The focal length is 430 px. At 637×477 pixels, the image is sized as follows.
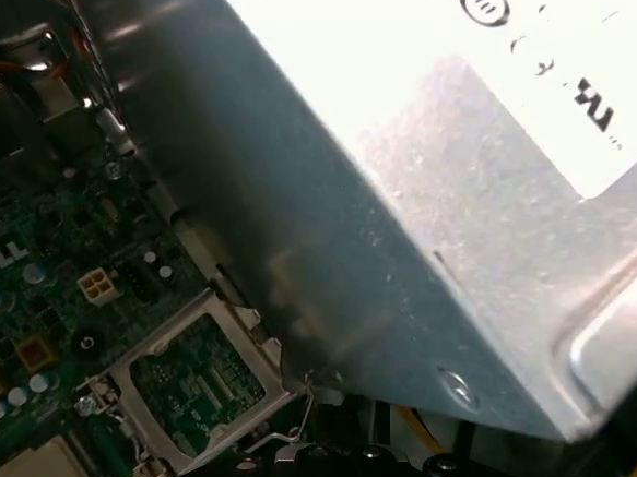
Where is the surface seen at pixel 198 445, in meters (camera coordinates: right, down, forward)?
(-0.045, 0.078, 0.158)

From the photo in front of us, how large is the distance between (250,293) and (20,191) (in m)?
0.103

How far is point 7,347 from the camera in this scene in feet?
0.505

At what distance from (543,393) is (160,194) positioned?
17.7cm

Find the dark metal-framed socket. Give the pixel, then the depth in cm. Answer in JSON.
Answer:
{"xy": [198, 383], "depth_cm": 16.4}

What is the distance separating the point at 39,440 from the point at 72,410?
0.044 feet

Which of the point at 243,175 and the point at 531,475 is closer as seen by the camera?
the point at 243,175

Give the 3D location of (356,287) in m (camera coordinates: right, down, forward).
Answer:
(0.006, 0.007, 0.063)

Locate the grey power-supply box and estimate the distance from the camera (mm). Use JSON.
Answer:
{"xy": [453, 202], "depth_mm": 44}

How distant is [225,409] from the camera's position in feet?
0.539

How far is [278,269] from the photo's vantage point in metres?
0.100

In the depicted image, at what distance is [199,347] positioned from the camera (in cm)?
16.9

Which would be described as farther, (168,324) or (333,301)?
(168,324)

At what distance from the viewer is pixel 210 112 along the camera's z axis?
75 mm

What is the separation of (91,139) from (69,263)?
5.2 centimetres

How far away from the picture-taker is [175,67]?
77 mm

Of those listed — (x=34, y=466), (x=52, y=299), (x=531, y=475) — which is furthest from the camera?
(x=531, y=475)

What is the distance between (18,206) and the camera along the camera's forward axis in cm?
17.0

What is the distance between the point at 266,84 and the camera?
0.050m
